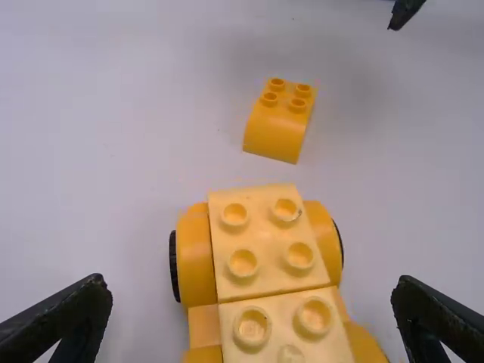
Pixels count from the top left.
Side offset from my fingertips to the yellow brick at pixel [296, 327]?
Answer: Right by 12 millimeters
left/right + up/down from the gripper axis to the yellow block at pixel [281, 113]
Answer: Right by 18 millimeters; up by 36 millimeters
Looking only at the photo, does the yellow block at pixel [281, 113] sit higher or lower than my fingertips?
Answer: Higher
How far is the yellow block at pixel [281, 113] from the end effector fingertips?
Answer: ~102 millimeters
